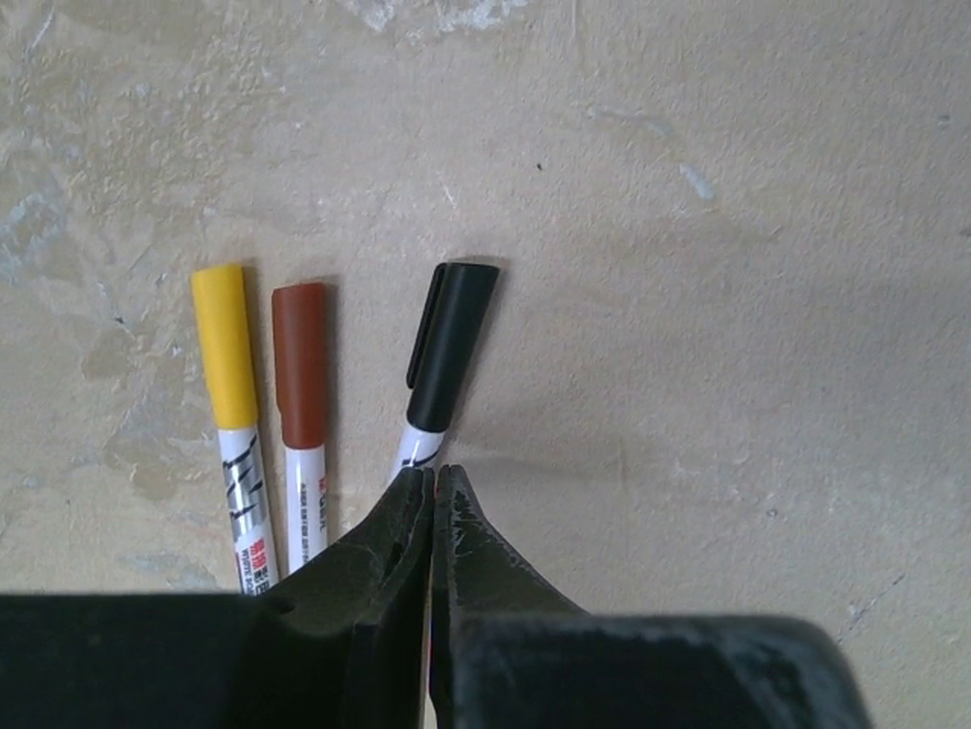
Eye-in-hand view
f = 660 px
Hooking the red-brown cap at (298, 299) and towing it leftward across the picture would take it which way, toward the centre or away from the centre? Away from the centre
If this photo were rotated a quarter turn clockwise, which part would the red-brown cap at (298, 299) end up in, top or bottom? Top
